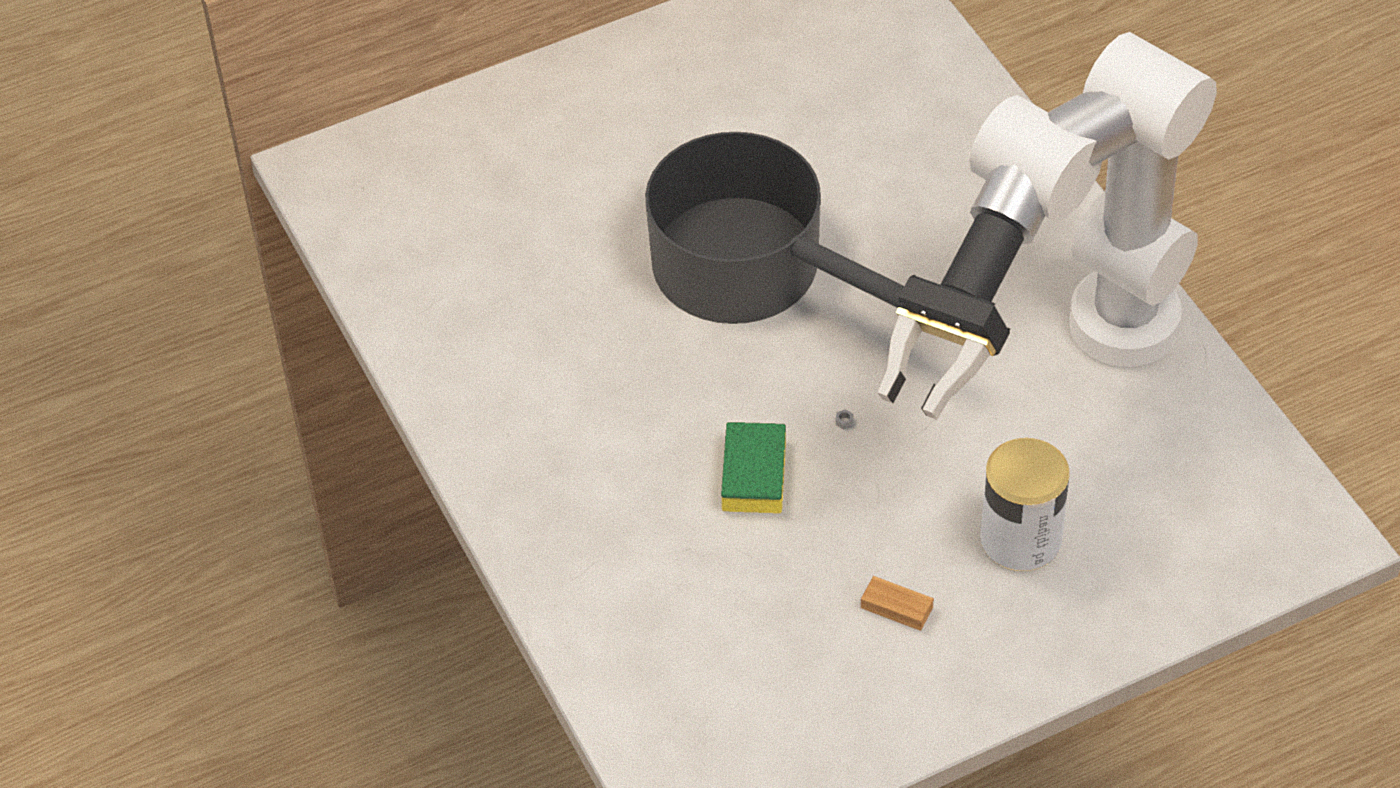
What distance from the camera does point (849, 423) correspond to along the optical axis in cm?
275.9

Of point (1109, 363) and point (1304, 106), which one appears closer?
point (1109, 363)

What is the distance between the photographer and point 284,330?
322.3 centimetres

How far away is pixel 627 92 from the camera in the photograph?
10.001 feet

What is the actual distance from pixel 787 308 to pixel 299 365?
0.681 metres

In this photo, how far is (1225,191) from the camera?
4033 mm

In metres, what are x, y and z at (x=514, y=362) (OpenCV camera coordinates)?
(-0.179, -0.030, 2.826)

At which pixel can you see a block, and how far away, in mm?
(897,603), 2618 mm

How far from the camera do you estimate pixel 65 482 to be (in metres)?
3.775

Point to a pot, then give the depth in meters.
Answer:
[742, 230], 2.918 meters

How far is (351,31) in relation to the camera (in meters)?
2.948

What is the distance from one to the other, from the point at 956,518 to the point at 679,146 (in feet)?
1.549

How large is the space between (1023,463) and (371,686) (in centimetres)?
122.6

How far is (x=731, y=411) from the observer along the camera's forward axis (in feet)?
9.123

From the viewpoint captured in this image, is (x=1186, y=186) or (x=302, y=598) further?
(x=1186, y=186)

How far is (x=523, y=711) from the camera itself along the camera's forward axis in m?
3.538

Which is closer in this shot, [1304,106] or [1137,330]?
[1137,330]

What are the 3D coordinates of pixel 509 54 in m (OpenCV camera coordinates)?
(-0.200, -0.357, 3.077)

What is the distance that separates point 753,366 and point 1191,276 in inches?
50.64
